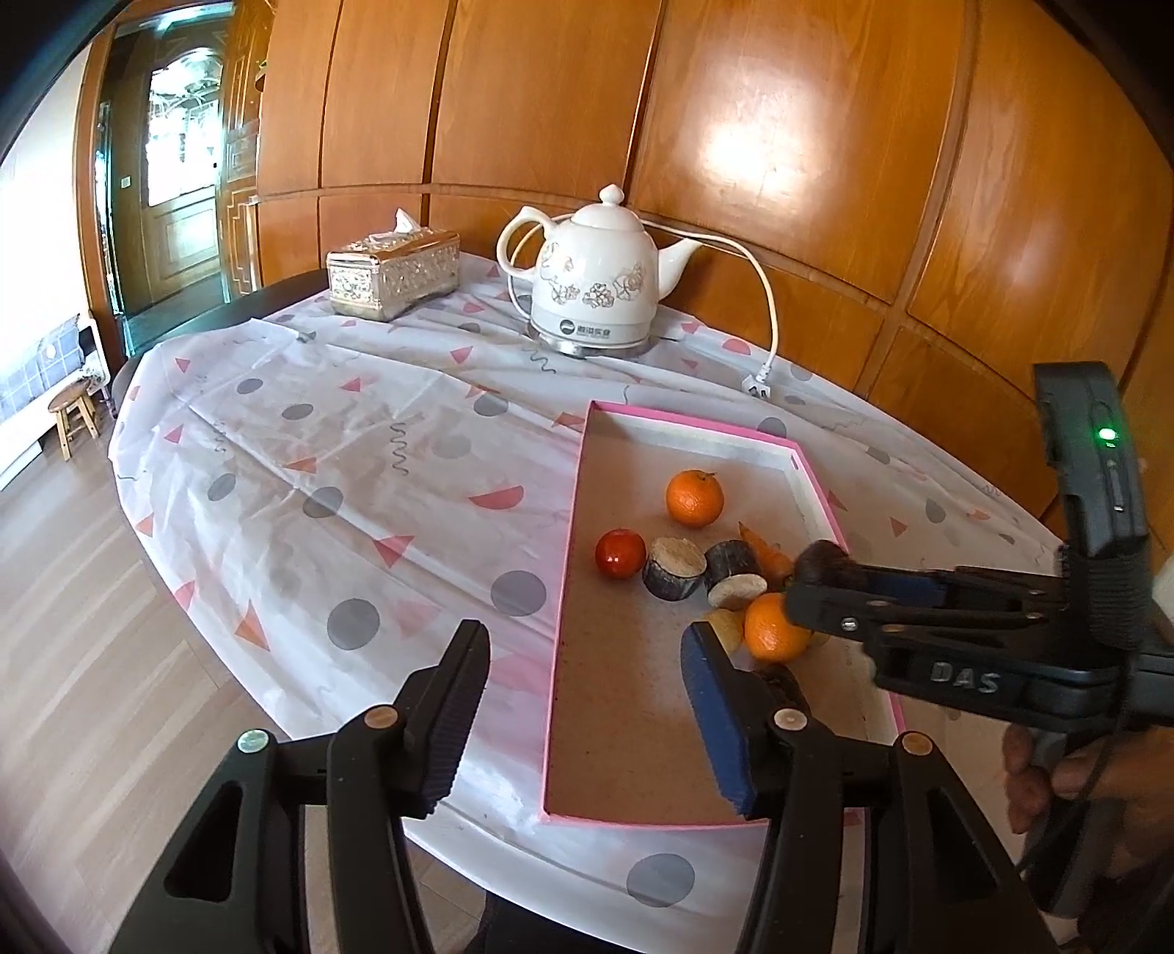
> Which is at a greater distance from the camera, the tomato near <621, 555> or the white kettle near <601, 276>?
The white kettle is the more distant one.
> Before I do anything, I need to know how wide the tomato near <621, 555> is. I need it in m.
Around 0.029 m, I'd say.
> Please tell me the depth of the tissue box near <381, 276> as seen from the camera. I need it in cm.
That's 47.2 cm.
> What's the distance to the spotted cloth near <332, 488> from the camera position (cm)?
Somewhere near 28.3 cm.
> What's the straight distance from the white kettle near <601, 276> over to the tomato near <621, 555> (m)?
Roughly 0.327 m in a straight line.
